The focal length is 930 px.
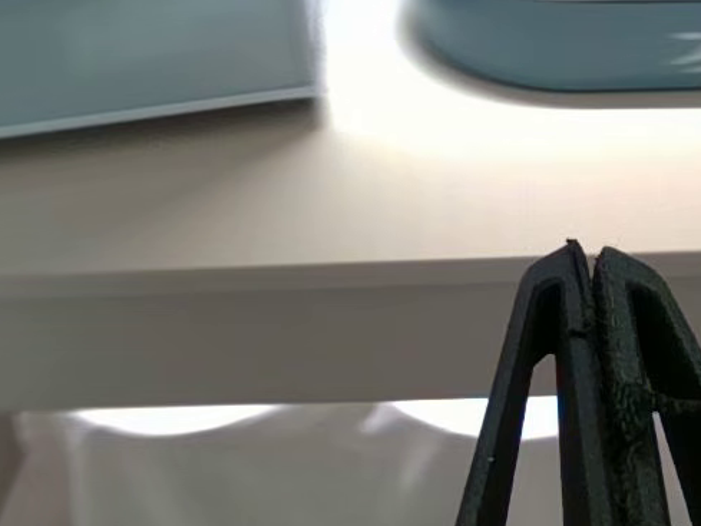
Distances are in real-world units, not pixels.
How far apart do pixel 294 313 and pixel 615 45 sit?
0.211 meters

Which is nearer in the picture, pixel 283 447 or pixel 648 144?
pixel 648 144

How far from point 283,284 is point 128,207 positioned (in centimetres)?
8.8

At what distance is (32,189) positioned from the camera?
1.566 feet

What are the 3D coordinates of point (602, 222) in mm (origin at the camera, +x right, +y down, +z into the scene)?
(112, -18, 408)

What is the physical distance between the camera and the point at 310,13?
0.468 meters

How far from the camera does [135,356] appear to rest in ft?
1.510

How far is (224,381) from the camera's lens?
469mm

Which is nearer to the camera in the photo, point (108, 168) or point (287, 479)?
point (108, 168)

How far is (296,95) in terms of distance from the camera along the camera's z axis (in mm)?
487

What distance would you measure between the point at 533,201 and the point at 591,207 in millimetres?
26

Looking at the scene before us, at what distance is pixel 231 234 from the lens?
0.433 metres

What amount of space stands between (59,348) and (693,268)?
29.3 centimetres

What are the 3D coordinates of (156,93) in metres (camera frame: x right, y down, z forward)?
(-0.093, -0.082, 0.489)

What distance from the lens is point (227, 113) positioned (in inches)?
19.97

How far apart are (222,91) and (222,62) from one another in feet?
0.051

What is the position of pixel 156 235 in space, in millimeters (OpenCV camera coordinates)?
(-84, -11, 439)

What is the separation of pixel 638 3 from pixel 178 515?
49.6cm

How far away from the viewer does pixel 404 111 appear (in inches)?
19.33

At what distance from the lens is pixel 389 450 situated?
0.668 metres
